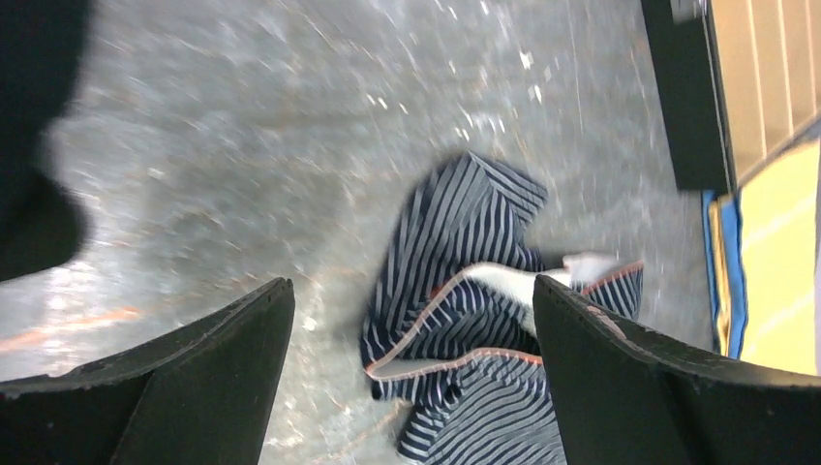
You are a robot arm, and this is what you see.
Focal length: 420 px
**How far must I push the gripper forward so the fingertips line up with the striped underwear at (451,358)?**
About 1.7 centimeters.

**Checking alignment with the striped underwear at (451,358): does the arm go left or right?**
My answer: right.

